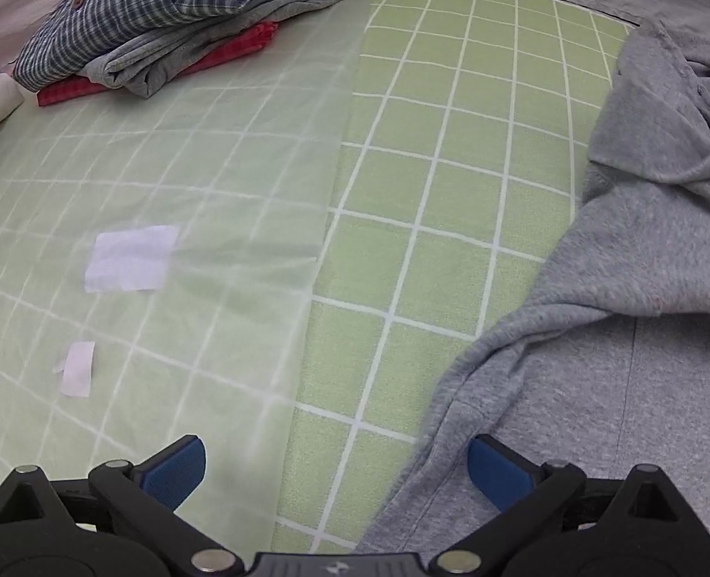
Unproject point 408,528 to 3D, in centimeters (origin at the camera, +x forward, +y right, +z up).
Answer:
(13.1, 2.0, -8.5)

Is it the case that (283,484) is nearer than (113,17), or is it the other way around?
(283,484)

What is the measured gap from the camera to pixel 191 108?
259mm

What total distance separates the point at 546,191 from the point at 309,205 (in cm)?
12.4

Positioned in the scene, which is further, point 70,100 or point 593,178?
point 70,100

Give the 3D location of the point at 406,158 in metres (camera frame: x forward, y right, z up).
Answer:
(0.216, 0.028, 0.071)

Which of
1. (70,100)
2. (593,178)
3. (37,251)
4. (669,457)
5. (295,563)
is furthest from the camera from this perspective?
(70,100)

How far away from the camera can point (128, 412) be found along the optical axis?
0.168m

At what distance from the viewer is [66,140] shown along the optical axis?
27.4cm

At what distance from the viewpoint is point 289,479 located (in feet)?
0.495

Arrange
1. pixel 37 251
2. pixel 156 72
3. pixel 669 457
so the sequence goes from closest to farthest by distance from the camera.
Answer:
1. pixel 669 457
2. pixel 37 251
3. pixel 156 72

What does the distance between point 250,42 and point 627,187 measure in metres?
0.266

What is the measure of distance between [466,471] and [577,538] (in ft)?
0.282

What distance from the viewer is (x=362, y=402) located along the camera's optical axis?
0.533 ft

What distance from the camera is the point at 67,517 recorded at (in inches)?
2.29

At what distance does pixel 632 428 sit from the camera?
138 millimetres

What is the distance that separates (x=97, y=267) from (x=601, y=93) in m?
0.349

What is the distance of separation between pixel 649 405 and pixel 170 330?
8.72 inches

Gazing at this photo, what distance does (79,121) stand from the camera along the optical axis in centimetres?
28.3

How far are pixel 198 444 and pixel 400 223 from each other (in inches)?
5.22

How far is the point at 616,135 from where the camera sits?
0.598ft

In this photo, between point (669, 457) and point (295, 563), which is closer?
point (295, 563)

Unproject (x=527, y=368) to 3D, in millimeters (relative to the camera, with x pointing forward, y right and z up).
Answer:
(156, 70, -31)
